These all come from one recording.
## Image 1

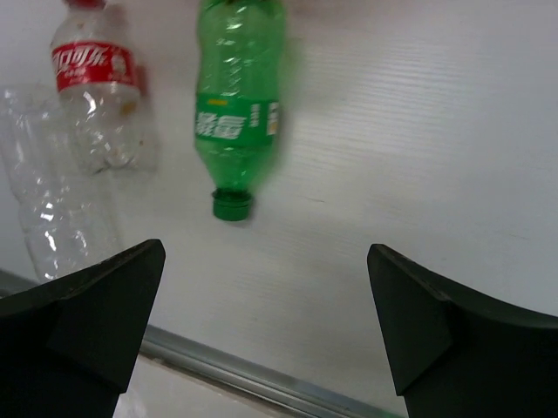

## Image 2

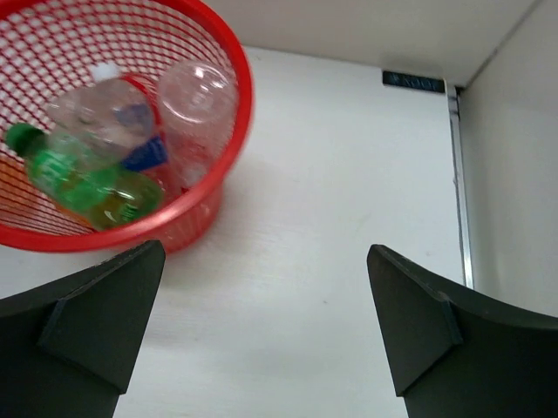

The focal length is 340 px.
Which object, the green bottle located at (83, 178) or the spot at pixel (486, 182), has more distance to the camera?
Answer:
the spot at pixel (486, 182)
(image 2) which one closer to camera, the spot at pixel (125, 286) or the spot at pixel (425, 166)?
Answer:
the spot at pixel (125, 286)
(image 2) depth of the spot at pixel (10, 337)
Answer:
6.5 centimetres
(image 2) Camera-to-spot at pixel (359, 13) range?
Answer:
50.9 centimetres
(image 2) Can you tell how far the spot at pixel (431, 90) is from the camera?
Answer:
58.6 centimetres
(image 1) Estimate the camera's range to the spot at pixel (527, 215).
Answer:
23.9 centimetres
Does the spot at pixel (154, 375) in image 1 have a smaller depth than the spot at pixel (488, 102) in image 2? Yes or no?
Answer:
yes
